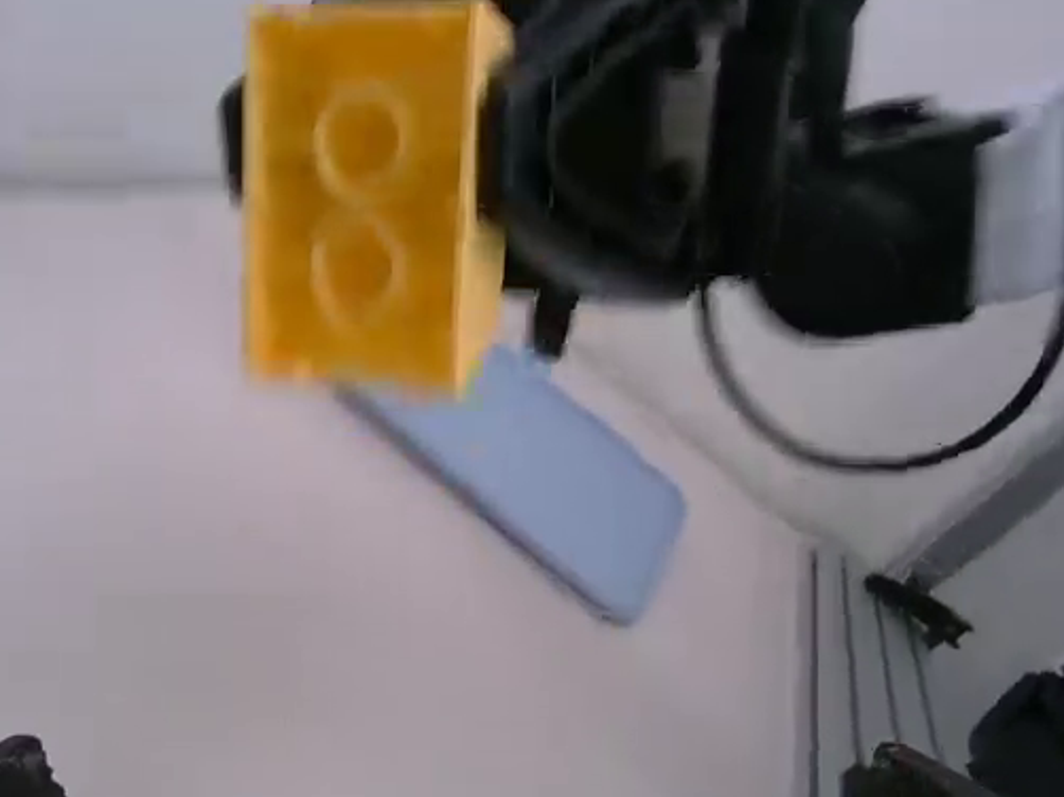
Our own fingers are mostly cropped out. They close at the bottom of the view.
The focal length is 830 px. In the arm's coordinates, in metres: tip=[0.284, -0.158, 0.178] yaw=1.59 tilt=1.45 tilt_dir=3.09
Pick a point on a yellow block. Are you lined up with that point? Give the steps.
Yellow block: at (359, 206)
Going straight down, the gripper lands: below the image
Gap right in the image ≈ -0.036 m
Gap up in the image ≈ 0.054 m
Image right, in the arm's axes = (cos(yaw), sin(yaw)) = (cos(1.59), sin(1.59)) = (-0.019, 1.000)
Image up, in the arm's axes = (-sin(yaw), cos(yaw)) = (-1.000, -0.019)
Move = gap right · image right + gap up · image up = -0.036 · (-0.019, 1.000) + 0.054 · (-1.000, -0.019) = (-0.053, -0.037) m
Goal = tip + move = (0.284, -0.158) + (-0.053, -0.037) = (0.231, -0.195) m
Distance to move = √((-0.053)² + (-0.037)²) = 0.065 m
Lined up (within 0.02 m)? 0.065 ≥ 0.02, so no
